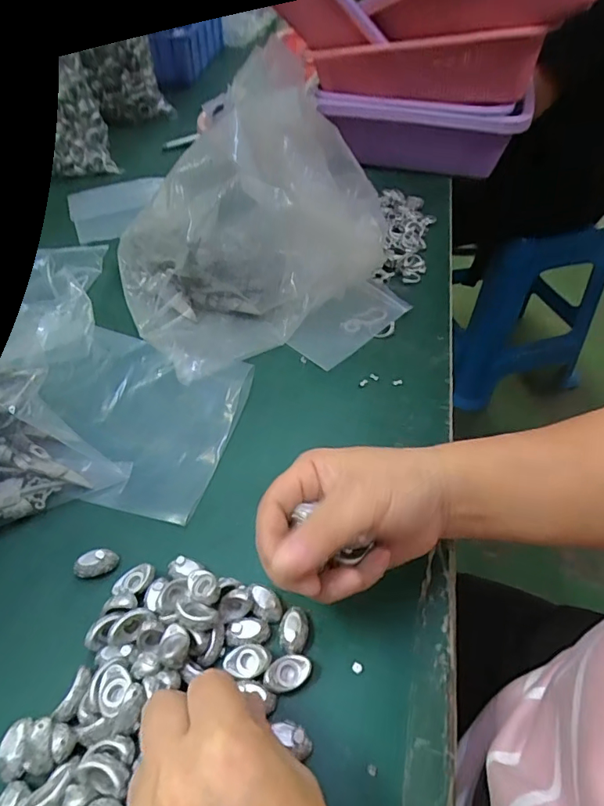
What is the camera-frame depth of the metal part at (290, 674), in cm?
27.4
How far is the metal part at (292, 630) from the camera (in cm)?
28.9
